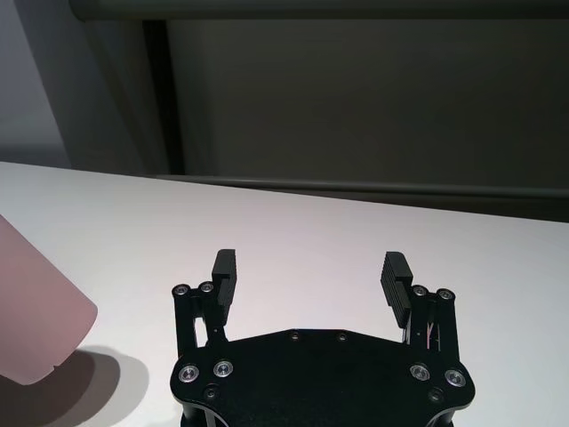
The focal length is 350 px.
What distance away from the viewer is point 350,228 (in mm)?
404

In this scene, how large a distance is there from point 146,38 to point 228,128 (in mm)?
290

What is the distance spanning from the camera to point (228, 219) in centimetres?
42.4

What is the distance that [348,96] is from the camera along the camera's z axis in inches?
33.55

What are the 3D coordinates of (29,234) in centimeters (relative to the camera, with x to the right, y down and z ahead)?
(-29.5, 2.0, 39.8)

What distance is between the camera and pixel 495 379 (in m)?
0.239

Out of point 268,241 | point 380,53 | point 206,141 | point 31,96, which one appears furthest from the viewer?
point 206,141

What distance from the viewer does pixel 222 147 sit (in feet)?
3.166

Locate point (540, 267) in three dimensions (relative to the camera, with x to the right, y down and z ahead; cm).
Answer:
(25.0, 4.9, 34.1)

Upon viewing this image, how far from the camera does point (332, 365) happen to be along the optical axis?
107 millimetres

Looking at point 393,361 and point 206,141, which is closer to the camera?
point 393,361

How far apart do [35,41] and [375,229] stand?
58.4cm

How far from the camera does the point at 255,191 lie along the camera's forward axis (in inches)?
19.02

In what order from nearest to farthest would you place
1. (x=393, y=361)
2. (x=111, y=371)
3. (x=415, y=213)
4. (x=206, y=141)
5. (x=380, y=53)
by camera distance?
(x=393, y=361) < (x=111, y=371) < (x=415, y=213) < (x=380, y=53) < (x=206, y=141)

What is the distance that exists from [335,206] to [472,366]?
0.243 metres

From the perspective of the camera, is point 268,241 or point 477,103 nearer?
point 268,241

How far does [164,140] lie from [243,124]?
0.800 feet

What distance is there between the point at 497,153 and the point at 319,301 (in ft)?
2.650

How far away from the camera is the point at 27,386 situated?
0.782ft

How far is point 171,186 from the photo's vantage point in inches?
19.77

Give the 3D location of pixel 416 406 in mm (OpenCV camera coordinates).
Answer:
(36, 53, 97)

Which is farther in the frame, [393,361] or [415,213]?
[415,213]

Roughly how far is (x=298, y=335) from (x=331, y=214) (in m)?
0.320
